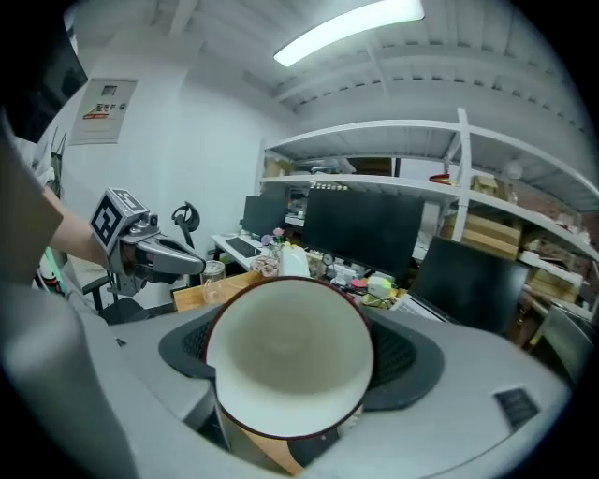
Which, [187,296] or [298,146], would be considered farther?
[298,146]

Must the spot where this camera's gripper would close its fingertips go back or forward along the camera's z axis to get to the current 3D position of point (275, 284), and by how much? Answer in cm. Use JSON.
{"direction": "back", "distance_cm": 2.6}

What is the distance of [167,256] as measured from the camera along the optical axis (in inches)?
6.10

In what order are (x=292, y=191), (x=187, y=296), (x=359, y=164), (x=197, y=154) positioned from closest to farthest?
(x=187, y=296), (x=197, y=154), (x=292, y=191), (x=359, y=164)

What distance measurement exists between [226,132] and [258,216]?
1024 mm

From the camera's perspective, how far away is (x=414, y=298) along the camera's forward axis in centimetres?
38.9

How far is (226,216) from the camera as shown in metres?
1.48

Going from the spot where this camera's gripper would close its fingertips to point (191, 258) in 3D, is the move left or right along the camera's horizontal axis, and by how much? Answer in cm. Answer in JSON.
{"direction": "left", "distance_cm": 15.0}

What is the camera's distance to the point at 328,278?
0.73 meters

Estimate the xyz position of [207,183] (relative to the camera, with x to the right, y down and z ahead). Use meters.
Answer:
(-0.923, -0.537, 1.250)

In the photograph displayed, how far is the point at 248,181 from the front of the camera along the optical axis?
62.53 inches

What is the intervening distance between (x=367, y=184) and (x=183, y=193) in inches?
62.53

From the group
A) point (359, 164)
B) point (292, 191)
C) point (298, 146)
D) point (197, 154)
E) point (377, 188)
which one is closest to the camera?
point (377, 188)

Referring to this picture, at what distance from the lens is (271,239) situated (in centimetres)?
77.2

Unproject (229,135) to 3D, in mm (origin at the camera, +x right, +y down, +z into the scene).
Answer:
(-741, -1104, 1257)

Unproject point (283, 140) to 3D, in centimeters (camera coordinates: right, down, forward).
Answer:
(-15.7, -102.0, 133.4)

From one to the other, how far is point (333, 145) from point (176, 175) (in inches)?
61.43

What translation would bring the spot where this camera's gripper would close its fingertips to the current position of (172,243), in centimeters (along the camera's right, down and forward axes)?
(-20.3, -4.1, 8.5)

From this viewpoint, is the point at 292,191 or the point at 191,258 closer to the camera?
the point at 191,258

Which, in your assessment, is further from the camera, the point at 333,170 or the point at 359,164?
the point at 359,164

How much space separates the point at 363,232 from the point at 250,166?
1510 millimetres

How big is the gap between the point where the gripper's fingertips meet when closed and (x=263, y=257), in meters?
0.62

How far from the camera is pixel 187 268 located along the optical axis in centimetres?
17.4

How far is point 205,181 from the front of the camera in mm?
1228

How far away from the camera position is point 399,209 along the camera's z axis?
1.742ft

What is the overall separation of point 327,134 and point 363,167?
2.72m

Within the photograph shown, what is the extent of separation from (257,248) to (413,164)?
12.953 feet
